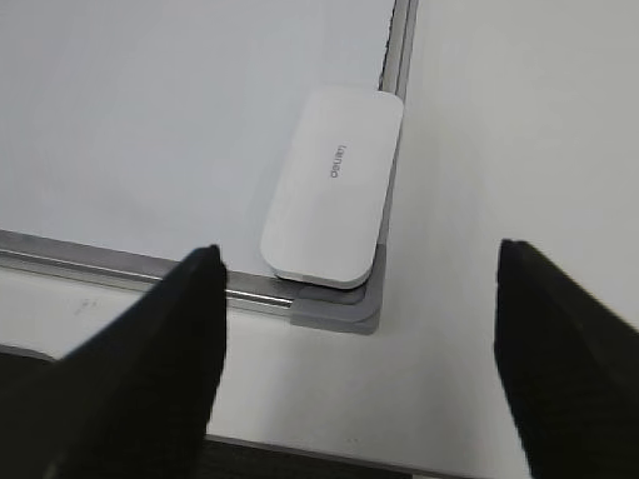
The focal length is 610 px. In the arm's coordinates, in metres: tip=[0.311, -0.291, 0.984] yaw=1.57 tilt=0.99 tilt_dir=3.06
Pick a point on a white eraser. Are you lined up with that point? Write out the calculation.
White eraser: at (334, 185)
Going straight down, the gripper lands at: (301, 440)
Offset right in the image ≈ 0.013 m
Offset up in the image ≈ 0.126 m
Image right, in the arm's axes = (cos(yaw), sin(yaw)) = (cos(1.57), sin(1.57)) = (0.001, 1.000)
Image up, in the arm's axes = (-sin(yaw), cos(yaw)) = (-1.000, 0.001)
Move = offset right · image right + offset up · image up = 0.013 · (0.001, 1.000) + 0.126 · (-1.000, 0.001) = (-0.126, 0.013) m
Goal = tip + move = (0.311, -0.291) + (-0.126, 0.013) = (0.185, -0.278) m
Distance to move = √((-0.126)² + 0.013²) = 0.127 m
Lined up (within 0.02 m)? 0.127 ≥ 0.02, so no
